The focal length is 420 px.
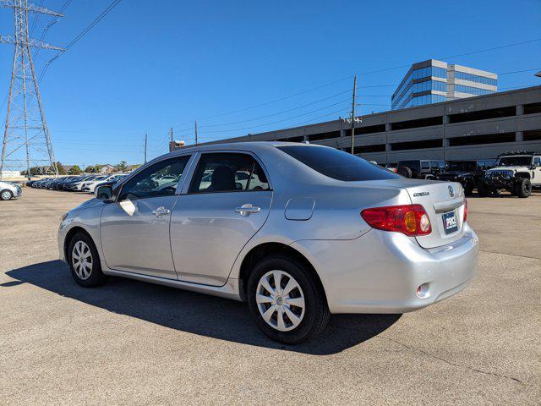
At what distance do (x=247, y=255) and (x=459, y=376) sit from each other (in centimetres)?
176

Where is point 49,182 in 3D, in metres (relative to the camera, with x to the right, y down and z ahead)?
(-27.57, -2.58, 52.78)

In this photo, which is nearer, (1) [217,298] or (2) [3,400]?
(2) [3,400]

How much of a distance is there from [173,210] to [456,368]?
270cm

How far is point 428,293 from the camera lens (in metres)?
2.97

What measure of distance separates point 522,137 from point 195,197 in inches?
1980

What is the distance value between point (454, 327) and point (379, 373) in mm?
1154

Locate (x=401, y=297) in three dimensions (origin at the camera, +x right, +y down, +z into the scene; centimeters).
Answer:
(90, 65, 290)

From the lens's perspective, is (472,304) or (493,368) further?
(472,304)

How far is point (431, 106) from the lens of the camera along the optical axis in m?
54.4

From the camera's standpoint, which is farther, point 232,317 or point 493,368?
point 232,317

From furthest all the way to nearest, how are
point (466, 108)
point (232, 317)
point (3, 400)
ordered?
point (466, 108) → point (232, 317) → point (3, 400)

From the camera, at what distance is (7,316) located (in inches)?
163

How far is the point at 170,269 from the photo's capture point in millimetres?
4078

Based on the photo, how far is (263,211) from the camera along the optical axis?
3.39m

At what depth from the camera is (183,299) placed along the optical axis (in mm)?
4613

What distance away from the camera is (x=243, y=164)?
3.82 metres

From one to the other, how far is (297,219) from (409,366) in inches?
51.0

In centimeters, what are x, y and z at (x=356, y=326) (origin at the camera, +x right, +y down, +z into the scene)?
(76, 109, 373)

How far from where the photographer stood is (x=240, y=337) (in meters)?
3.52

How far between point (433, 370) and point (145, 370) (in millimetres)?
1993

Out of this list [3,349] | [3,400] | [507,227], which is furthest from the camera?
[507,227]

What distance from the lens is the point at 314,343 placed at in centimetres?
334
